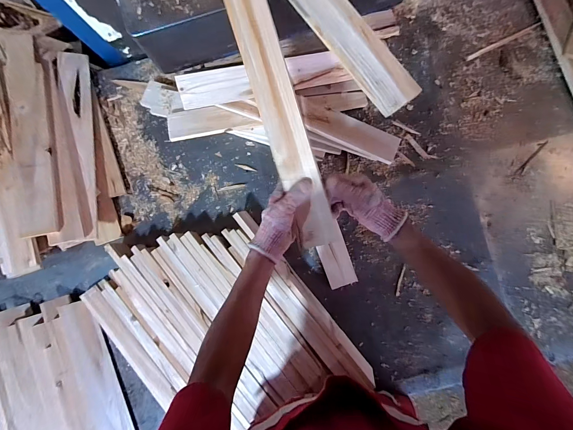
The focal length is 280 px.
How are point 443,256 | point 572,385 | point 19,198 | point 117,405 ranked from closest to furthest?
point 443,256 < point 19,198 < point 117,405 < point 572,385

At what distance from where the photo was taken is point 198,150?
0.732 m

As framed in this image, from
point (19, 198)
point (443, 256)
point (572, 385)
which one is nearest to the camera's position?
point (443, 256)

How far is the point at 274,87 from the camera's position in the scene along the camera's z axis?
0.467 m

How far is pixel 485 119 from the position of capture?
694 mm

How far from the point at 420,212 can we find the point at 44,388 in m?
1.001

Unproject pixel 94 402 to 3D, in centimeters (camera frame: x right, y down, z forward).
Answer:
(-45.9, 44.8, 66.6)

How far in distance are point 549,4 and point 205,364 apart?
110.5cm

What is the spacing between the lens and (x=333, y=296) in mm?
686

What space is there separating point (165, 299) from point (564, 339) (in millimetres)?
920

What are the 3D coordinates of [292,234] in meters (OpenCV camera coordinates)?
(0.011, 0.035, 0.502)

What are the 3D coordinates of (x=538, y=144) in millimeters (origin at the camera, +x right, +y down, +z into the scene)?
(616, -173, 680)

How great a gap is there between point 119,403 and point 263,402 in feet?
1.207

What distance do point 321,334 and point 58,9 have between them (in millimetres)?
879

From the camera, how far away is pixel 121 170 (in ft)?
2.417

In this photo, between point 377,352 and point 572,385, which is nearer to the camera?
point 377,352

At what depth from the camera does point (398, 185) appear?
69.7 centimetres

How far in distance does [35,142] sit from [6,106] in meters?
0.115

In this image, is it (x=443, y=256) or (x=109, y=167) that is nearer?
(x=443, y=256)

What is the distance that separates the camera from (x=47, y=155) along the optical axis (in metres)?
0.634

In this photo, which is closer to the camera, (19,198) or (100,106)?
(19,198)

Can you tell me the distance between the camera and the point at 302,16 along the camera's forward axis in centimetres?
46.4

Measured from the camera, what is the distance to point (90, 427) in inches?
25.59
